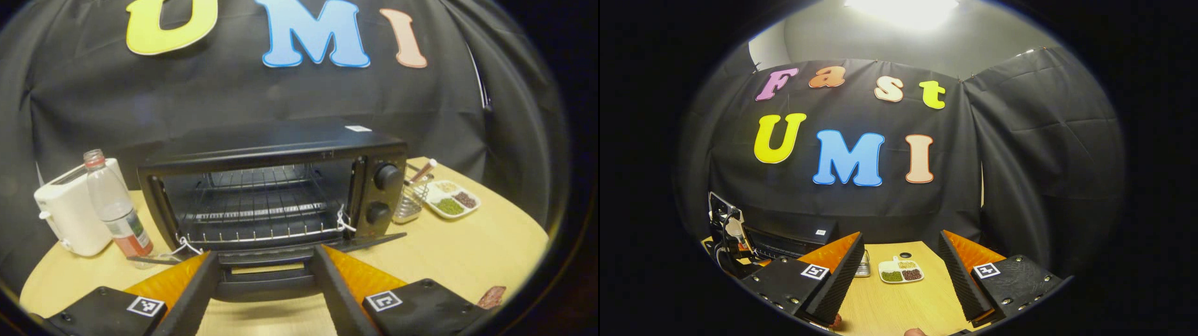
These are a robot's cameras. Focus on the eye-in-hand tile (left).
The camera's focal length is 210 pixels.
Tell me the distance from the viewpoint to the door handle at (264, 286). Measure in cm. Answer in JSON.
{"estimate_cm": 12.3}
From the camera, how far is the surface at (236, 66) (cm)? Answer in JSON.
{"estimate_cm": 48.3}
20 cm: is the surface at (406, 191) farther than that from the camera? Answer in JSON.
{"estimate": true}
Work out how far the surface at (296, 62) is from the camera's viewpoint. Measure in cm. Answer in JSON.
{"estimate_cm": 52.2}
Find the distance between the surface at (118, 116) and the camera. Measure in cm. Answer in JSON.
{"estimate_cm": 41.7}
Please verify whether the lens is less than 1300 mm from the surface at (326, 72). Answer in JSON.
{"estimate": true}
